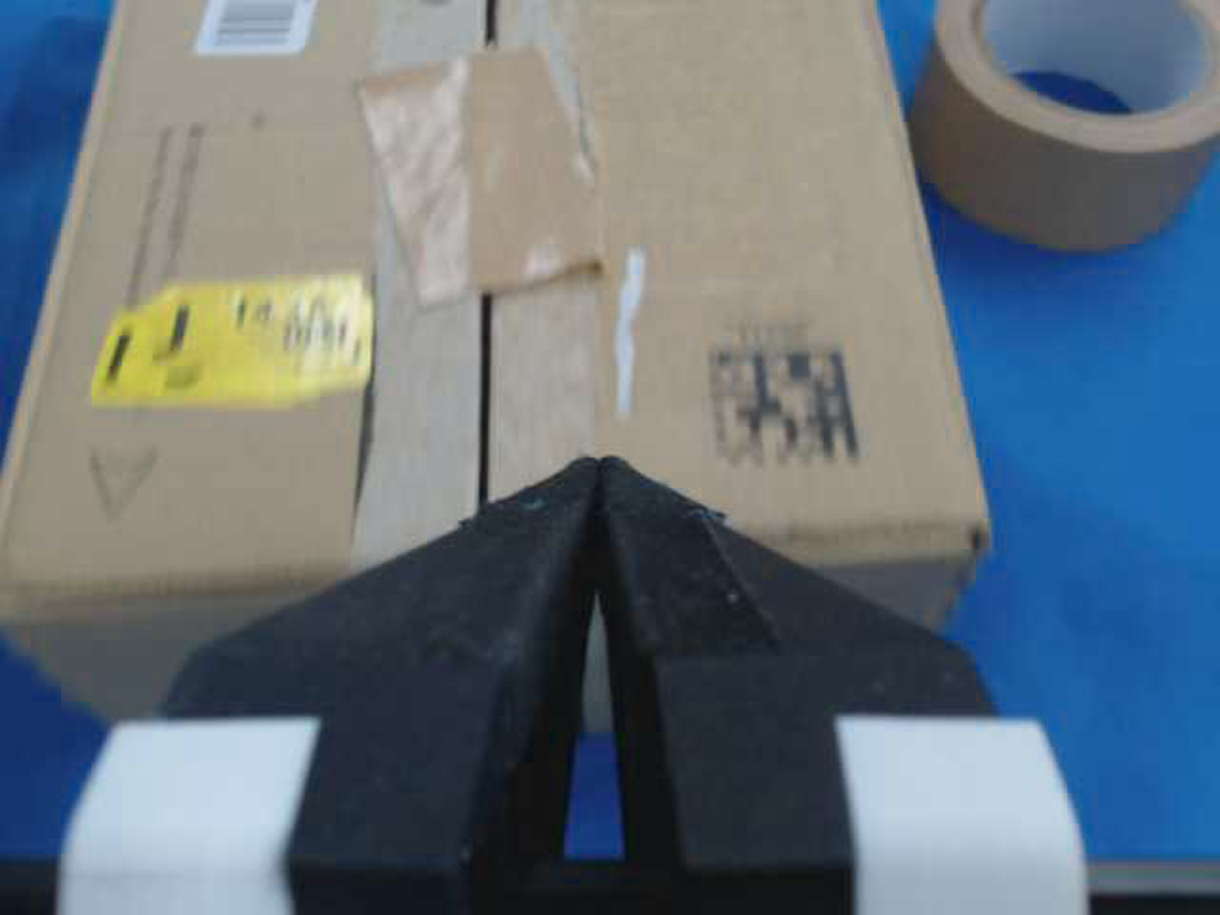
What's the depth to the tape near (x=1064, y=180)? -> Roughly 14 inches from the viewpoint.
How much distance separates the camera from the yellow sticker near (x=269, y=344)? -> Somewhere near 10 inches.
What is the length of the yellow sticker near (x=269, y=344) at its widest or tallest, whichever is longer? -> around 2 inches
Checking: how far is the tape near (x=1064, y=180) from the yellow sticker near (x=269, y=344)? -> approx 10 inches
